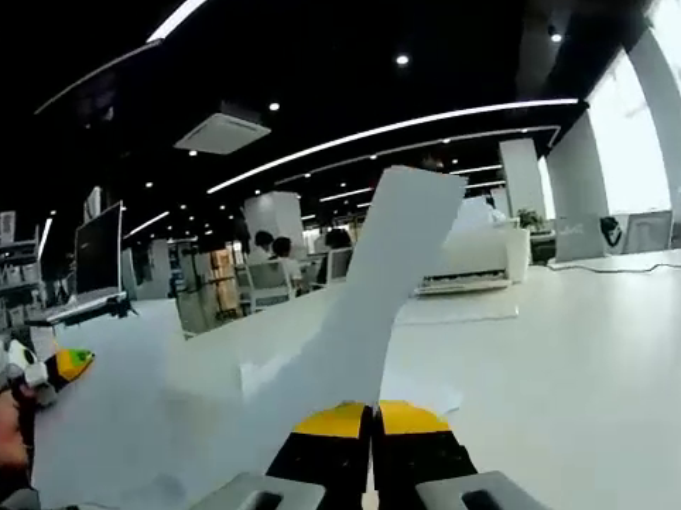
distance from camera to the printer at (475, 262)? 30.2 inches
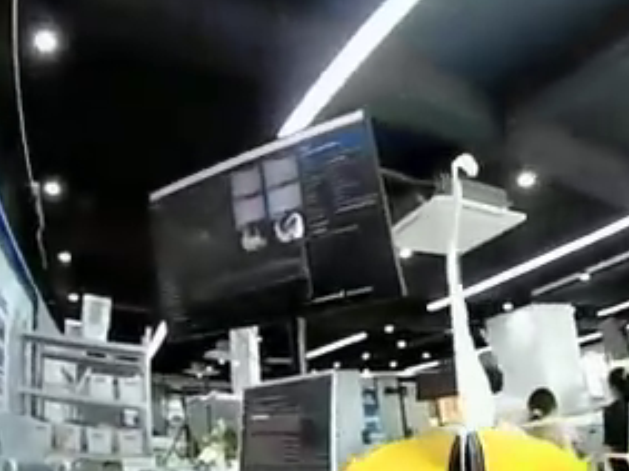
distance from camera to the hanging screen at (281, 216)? 36.1 inches
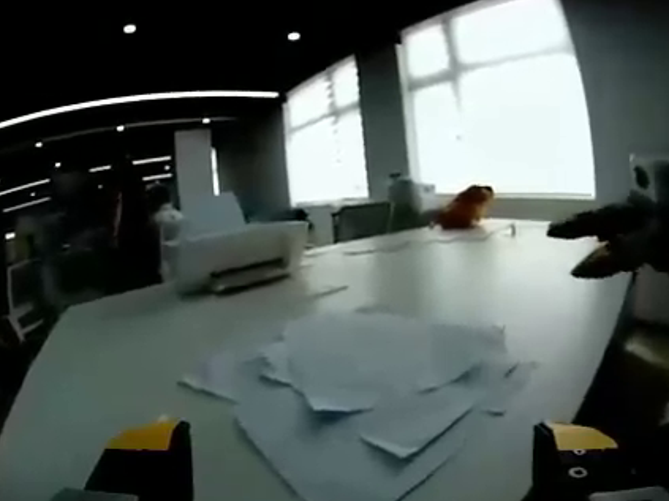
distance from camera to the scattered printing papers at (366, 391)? 13.3 inches
